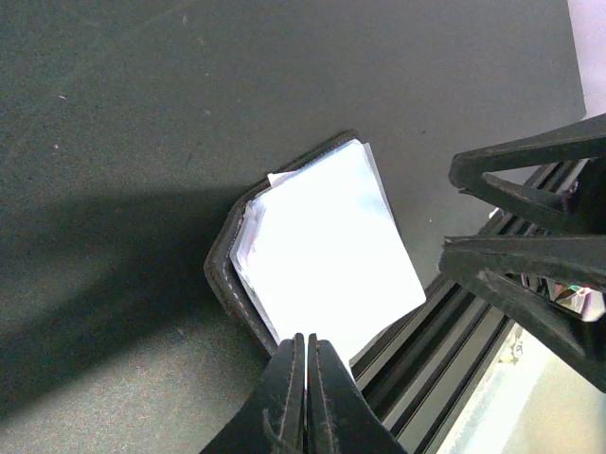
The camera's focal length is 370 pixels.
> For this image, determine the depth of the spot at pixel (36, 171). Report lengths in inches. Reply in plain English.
The distance from the camera to the spot at pixel (36, 171) is 4.5 inches.
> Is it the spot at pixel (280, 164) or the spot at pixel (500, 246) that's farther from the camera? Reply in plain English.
Of the pair the spot at pixel (280, 164) and the spot at pixel (500, 246), the one farther out is the spot at pixel (280, 164).
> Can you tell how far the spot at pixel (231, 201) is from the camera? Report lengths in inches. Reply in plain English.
The image puts the spot at pixel (231, 201) at a depth of 6.1 inches.
